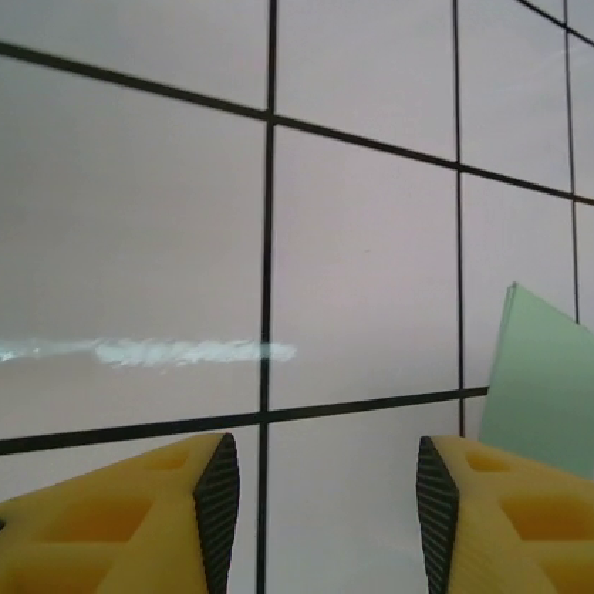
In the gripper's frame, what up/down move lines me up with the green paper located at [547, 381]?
down 11.0 cm

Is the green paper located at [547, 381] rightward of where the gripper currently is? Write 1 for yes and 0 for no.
1

